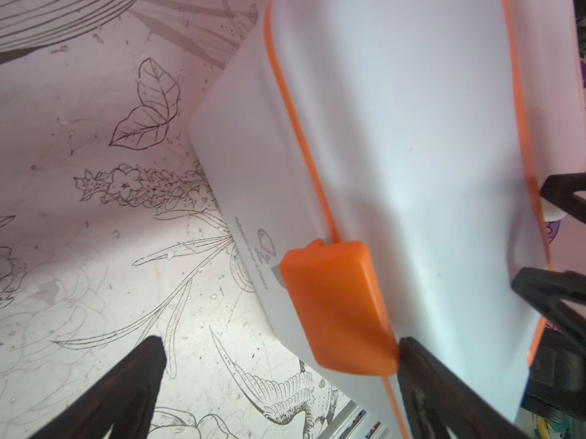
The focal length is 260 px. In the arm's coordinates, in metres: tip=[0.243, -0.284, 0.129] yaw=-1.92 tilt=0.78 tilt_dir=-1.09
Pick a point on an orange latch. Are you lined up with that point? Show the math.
Orange latch: pixel (339, 303)
Going straight down, the gripper lands at: (193, 289)
Error right in the image ≈ 0.013 m
Error up in the image ≈ 0.019 m (as if seen from straight overhead; perspective puts the point's pixel below the landing spot)
Image right, in the arm's axes = (cos(yaw), sin(yaw)) = (cos(-1.92), sin(-1.92)) = (-0.342, -0.940)
Image up, in the arm's axes = (-sin(yaw), cos(yaw)) = (0.940, -0.342)
Move = error right · image right + error up · image up = 0.013 · (-0.342, -0.940) + 0.019 · (0.940, -0.342) = (0.013, -0.019) m
New position = tip + move = (0.243, -0.284) + (0.013, -0.019) = (0.256, -0.303) m
Length of the move = √(0.013² + (-0.019)²) = 0.023 m
Lined up (within 0.02 m)? 0.023 ≥ 0.02, so no
